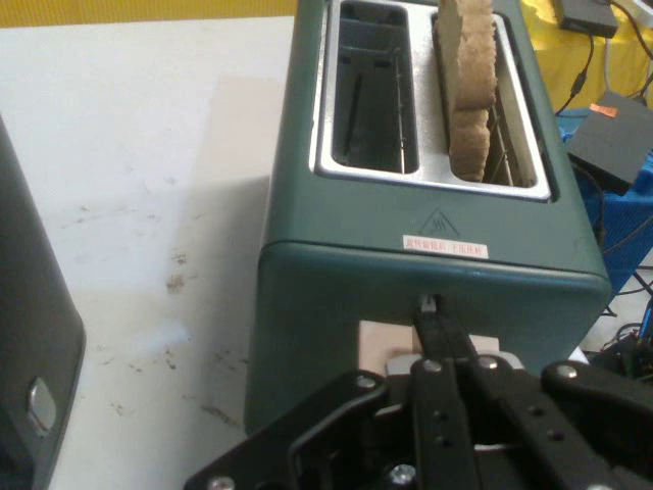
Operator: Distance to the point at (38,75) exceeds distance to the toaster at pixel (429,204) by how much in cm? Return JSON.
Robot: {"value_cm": 27.8}
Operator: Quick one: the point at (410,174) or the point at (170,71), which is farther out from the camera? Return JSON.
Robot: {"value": "point at (170,71)"}
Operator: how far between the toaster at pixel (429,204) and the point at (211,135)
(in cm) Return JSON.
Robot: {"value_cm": 29.5}
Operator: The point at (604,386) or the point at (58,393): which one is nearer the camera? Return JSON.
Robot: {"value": "point at (604,386)"}
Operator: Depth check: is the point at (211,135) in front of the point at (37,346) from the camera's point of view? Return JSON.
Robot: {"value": false}
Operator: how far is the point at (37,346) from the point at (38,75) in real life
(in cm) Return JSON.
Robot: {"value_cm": 32.0}
